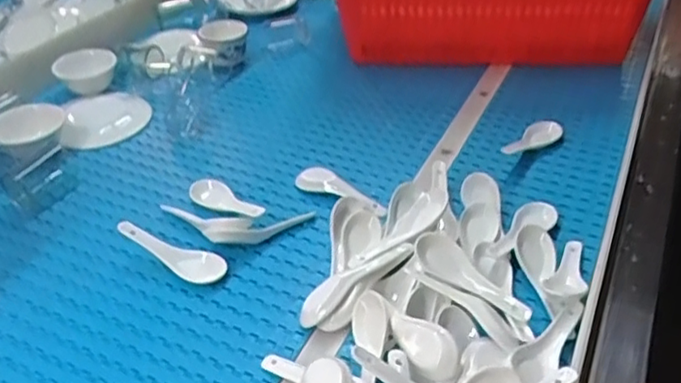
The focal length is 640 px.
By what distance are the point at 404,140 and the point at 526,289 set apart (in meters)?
0.296

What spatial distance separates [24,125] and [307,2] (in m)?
0.600

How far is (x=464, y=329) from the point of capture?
565mm

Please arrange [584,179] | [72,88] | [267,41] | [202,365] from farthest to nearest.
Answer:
[267,41], [72,88], [584,179], [202,365]

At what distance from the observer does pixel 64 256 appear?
0.688m

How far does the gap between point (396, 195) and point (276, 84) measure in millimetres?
358

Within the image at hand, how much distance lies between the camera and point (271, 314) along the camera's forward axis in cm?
61.2

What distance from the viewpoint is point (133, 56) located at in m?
1.026

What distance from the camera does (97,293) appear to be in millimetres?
644

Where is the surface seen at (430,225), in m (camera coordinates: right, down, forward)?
(0.091, 0.034, 0.645)

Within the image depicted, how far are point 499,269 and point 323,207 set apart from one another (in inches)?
8.37

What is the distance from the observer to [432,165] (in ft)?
2.404

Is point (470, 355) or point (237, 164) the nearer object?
point (470, 355)

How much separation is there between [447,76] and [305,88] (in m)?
0.228

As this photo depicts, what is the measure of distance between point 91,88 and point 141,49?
11.7 cm

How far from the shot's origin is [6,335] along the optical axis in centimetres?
60.3

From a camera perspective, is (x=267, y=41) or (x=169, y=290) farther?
(x=267, y=41)

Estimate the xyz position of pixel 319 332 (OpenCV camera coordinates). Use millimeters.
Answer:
(-20, 130, 586)

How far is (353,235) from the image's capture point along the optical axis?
2.196ft

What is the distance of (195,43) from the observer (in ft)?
3.304

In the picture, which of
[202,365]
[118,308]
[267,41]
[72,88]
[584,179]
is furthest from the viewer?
[267,41]

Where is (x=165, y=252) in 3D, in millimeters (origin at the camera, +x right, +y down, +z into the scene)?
(-182, 64, 663)

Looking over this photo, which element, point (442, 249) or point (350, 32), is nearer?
point (442, 249)
